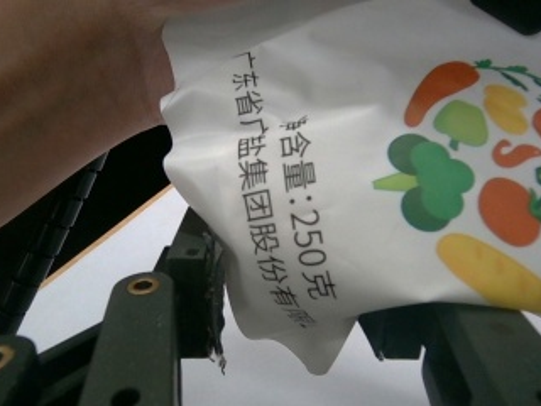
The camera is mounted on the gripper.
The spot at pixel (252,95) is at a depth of 7.5 centimeters.
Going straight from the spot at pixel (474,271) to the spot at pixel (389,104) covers 3.3 centimeters.
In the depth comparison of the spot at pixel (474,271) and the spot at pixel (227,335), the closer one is the spot at pixel (474,271).
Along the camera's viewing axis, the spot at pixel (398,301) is 6.7 centimeters out.
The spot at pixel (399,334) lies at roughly 7.7 centimeters from the camera.
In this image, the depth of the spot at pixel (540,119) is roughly 6.8 centimeters.
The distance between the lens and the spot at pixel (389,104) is 7.0 centimeters.
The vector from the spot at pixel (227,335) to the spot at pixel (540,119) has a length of 21.7 centimeters.
